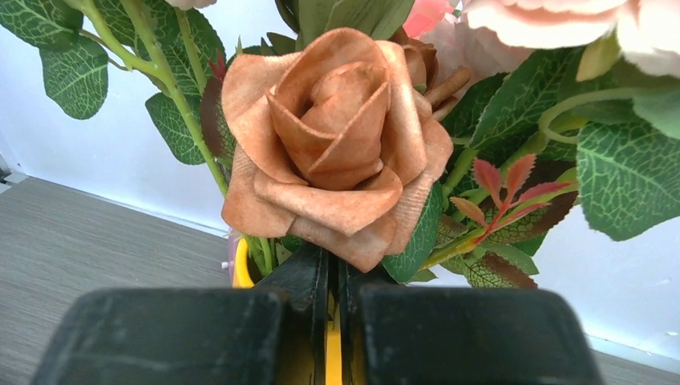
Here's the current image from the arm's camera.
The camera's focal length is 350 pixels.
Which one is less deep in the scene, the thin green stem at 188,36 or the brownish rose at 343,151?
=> brownish rose
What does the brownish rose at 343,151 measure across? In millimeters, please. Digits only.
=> 55
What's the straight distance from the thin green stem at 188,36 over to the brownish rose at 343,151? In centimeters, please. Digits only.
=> 7.8
